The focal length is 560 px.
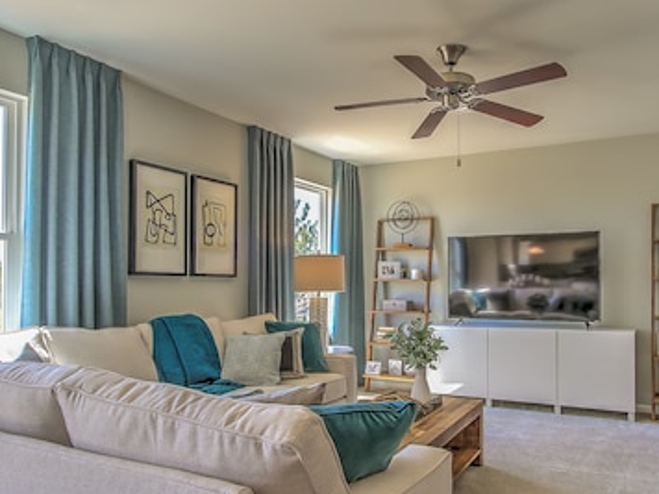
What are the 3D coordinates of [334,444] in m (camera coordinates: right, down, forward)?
(0.01, 0.46, 1.28)

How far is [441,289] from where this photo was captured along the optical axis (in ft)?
19.1

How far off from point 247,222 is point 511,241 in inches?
98.4

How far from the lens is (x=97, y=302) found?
3.47m

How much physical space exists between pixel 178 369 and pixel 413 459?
223 cm

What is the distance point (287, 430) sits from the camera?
1112 mm

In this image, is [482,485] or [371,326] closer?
[482,485]

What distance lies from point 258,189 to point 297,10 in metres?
2.19

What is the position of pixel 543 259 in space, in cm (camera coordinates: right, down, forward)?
(201, 12, 514)

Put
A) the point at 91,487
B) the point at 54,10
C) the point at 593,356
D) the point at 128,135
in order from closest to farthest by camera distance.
the point at 91,487
the point at 54,10
the point at 128,135
the point at 593,356

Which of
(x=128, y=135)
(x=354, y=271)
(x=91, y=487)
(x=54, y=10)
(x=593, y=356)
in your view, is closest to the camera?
(x=91, y=487)

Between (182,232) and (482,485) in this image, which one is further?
(182,232)

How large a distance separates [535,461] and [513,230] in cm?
260

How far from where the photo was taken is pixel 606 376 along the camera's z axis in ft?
15.1

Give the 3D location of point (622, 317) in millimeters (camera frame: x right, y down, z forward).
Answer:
(2675, 642, 4913)

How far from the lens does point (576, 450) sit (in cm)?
364

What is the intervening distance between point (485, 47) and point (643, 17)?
30.7 inches

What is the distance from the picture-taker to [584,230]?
5117mm

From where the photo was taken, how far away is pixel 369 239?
6292mm

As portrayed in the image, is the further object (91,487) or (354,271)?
(354,271)

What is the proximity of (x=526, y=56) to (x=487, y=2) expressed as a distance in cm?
72

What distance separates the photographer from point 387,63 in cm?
338

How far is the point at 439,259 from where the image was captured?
5.87 m
